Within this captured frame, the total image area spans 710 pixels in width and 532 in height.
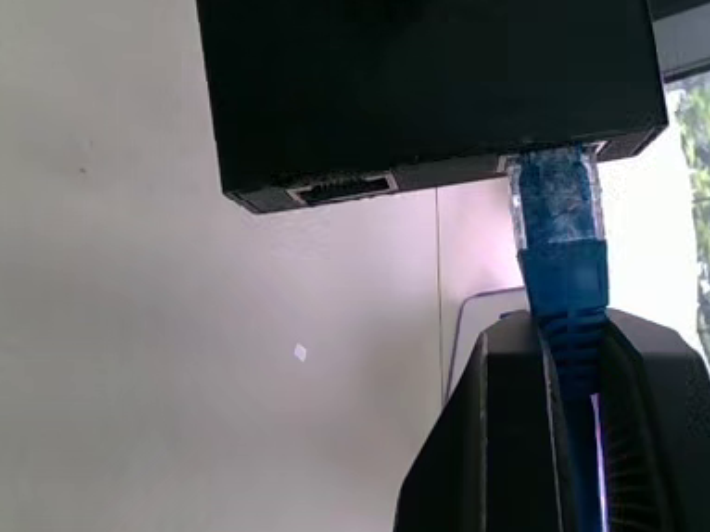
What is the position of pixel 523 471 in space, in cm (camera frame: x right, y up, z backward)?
(1.5, -1.8, -6.4)

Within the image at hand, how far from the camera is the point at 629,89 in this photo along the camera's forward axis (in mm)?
88

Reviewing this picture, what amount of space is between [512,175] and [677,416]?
0.040m

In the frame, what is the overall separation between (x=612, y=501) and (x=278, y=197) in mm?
57

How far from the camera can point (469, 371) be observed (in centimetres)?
8.1

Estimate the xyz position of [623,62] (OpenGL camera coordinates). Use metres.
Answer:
(0.034, 0.026, -0.089)

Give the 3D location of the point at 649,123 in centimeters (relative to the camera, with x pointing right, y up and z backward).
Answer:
(3.7, 1.8, -8.8)

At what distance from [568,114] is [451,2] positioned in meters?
0.020

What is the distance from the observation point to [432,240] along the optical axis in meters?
0.366

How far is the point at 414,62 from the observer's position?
9.3 cm

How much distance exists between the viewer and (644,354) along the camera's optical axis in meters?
0.075

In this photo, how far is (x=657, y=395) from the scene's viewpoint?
0.068 metres

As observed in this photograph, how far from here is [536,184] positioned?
0.091 m

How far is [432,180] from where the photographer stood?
10.1 cm

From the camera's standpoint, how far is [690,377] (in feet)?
0.233

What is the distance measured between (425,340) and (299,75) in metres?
0.250

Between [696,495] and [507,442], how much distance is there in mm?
17

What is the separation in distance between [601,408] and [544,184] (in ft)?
0.093
